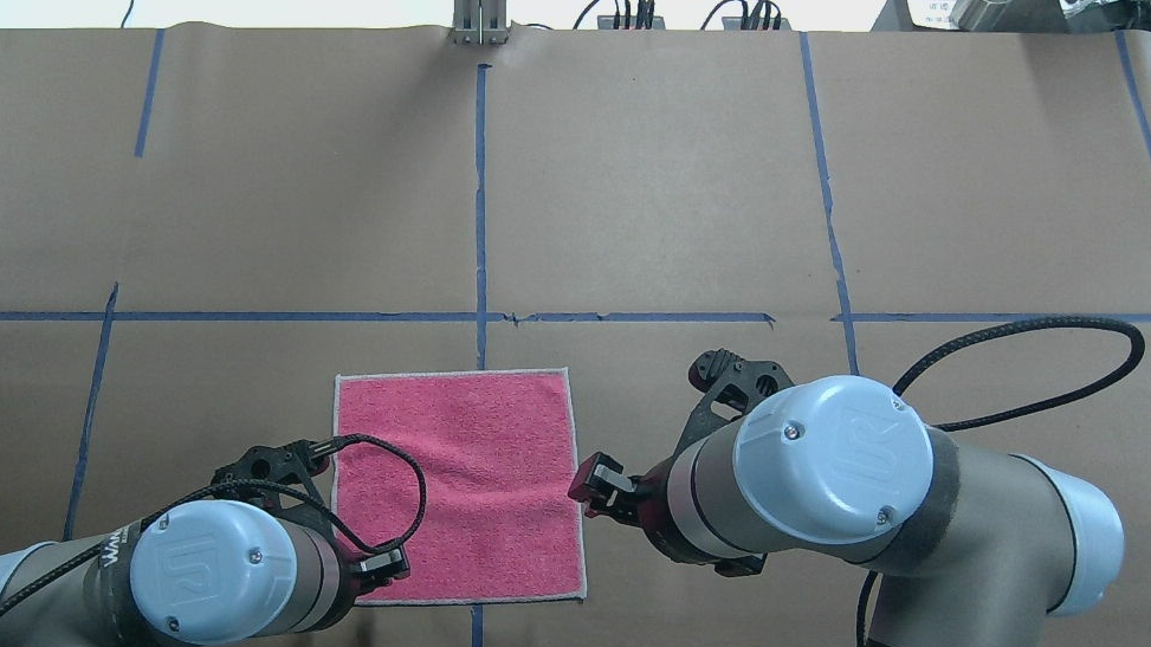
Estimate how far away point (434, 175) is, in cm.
96.8
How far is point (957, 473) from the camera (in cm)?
39.4
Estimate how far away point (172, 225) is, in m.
0.935
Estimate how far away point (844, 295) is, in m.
0.912
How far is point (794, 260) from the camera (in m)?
0.930
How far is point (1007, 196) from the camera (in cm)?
96.2
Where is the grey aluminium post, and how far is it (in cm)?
(479, 17), 98.9 cm
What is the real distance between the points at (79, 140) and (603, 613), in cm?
80.8
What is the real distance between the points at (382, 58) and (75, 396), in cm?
54.3
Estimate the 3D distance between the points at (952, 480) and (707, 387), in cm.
18.2
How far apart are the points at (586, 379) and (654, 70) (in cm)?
42.9
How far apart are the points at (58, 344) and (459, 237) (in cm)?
44.8
